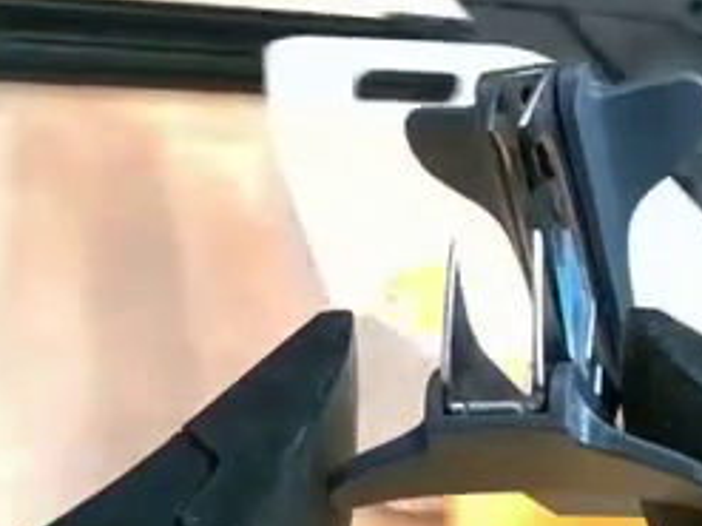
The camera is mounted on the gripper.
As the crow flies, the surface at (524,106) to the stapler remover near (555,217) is 1.3 centimeters.
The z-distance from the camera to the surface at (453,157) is 11.4 centimeters.
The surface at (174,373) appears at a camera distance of 34.2 centimeters.
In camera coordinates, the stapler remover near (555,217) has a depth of 9.8 centimeters.
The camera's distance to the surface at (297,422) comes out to 7.8 centimeters.
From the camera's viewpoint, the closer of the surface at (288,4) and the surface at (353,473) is the surface at (353,473).
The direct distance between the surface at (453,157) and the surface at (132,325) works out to 26.5 centimeters.
